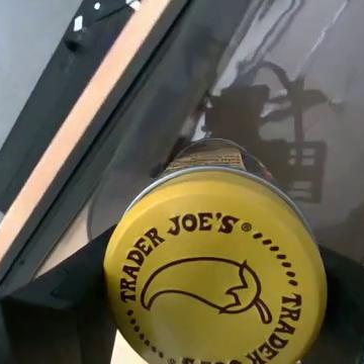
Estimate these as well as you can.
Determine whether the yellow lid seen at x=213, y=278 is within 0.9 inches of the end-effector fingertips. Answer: no
